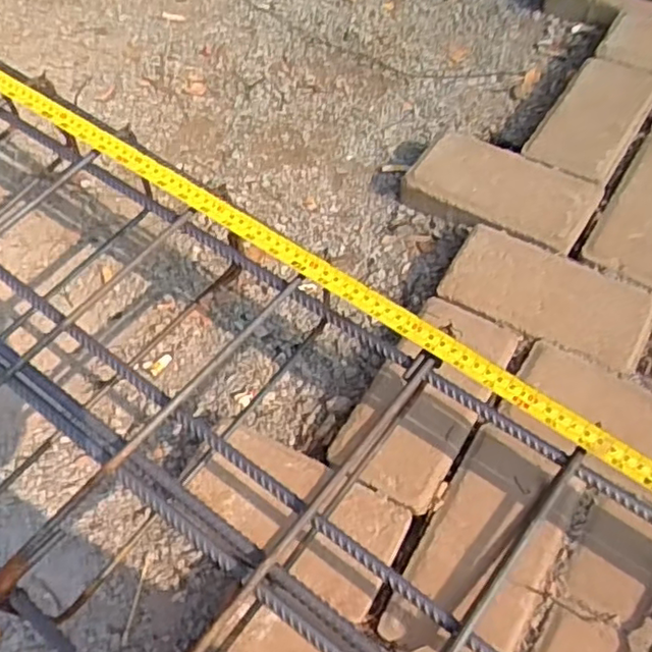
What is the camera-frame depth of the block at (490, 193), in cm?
79.1
